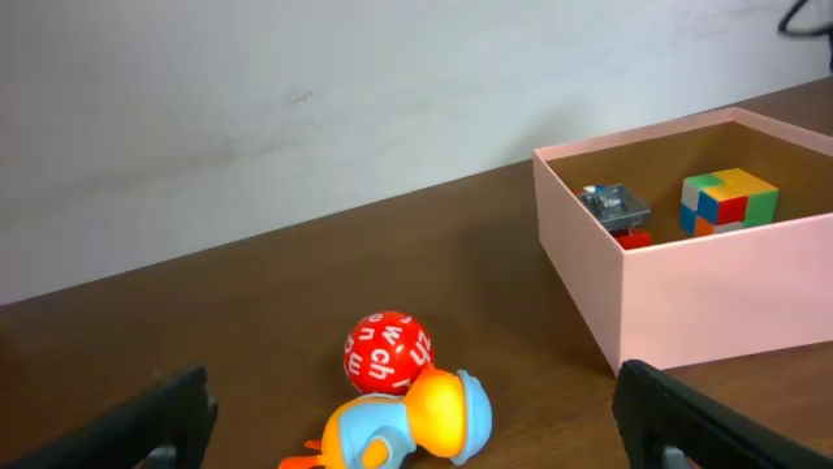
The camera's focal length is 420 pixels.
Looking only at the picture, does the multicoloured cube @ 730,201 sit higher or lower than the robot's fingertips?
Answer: Higher.
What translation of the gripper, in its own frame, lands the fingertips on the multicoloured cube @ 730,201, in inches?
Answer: 10.1in right; 2.1in down; 9.8in forward.
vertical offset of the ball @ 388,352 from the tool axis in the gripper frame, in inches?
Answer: 4.9in down.
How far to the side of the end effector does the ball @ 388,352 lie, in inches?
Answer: 0.8in left.
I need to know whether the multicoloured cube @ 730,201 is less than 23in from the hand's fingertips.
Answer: Yes.
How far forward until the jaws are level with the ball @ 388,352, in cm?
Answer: 15.2cm.
